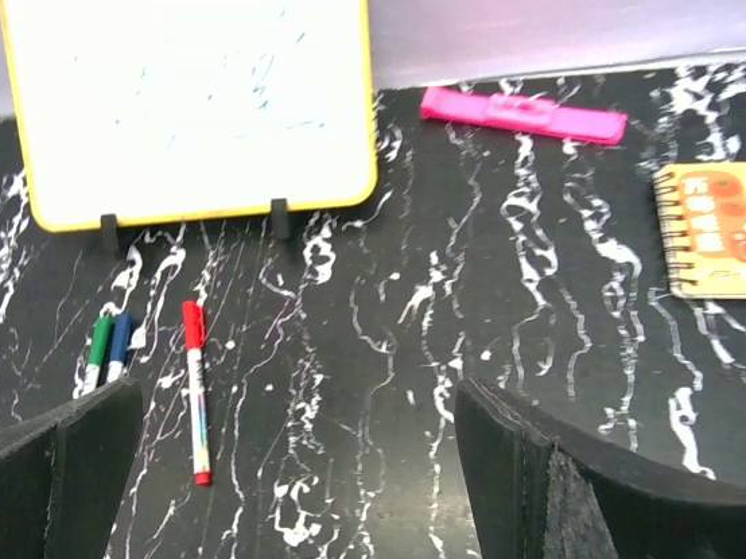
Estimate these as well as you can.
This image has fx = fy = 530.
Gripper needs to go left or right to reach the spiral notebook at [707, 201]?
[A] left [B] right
B
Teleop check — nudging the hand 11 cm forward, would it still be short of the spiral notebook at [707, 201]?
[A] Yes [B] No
A
